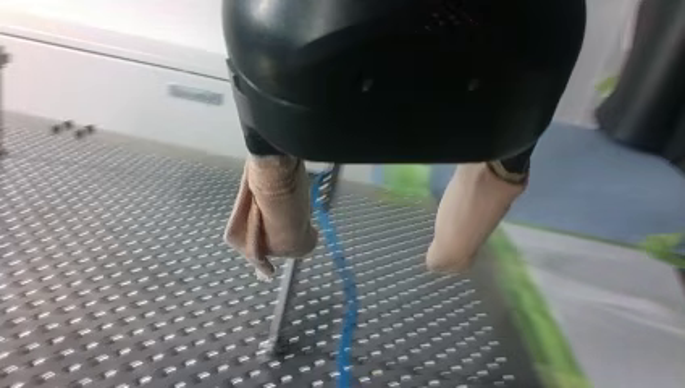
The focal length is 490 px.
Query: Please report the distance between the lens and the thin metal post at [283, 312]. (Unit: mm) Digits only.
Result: 324
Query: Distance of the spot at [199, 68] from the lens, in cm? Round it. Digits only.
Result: 109
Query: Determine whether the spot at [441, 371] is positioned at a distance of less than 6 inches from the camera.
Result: No
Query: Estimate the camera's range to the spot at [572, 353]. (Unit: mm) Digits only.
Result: 420
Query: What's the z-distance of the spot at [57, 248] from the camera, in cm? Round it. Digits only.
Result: 39
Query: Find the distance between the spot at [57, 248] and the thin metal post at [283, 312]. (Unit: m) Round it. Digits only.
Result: 0.21
